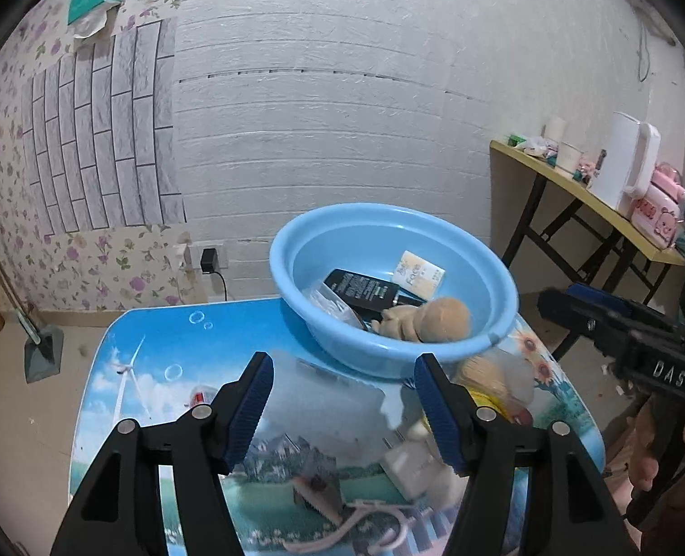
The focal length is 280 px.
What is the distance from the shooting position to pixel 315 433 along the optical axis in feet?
0.62

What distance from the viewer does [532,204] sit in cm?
71.6

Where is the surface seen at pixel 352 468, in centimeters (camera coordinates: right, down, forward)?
(0.8, 15.5, 18.8)

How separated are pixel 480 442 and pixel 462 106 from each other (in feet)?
2.68

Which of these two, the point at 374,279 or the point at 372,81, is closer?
the point at 374,279

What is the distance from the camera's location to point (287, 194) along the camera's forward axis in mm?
713

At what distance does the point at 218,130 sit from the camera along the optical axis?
0.56 meters

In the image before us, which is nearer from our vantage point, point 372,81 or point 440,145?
point 372,81

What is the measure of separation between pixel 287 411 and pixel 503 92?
36.51 inches

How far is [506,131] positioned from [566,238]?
39.1 cm

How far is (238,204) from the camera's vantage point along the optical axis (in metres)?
0.70

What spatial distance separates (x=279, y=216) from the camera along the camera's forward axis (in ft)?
2.46

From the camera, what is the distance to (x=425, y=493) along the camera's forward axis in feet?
0.50

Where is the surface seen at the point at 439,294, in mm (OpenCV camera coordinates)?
(131, 22, 358)

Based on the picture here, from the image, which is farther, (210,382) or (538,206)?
(538,206)

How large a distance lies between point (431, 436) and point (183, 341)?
0.27m

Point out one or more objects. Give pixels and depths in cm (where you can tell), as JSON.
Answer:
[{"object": "white kettle", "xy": [625, 168]}, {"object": "glossy picture-printed table", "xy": [160, 343], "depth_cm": 26.3}]

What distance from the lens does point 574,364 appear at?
90.7 centimetres
